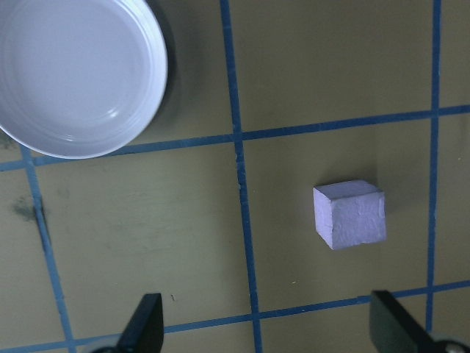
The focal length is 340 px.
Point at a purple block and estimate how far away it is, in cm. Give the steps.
Pixel: (349, 207)
Edge pixels: (315, 219), (384, 208)
Size in the image = sqrt((384 - 315)^2 + (219 - 208)^2) = 70 px
Real size: about 8.0 cm
Distance from the camera = focal length * real size / size in the image = 340 * 8.0 / 70 = 38.9 cm
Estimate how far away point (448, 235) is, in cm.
44.5
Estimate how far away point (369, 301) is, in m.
0.456
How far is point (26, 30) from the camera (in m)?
0.352
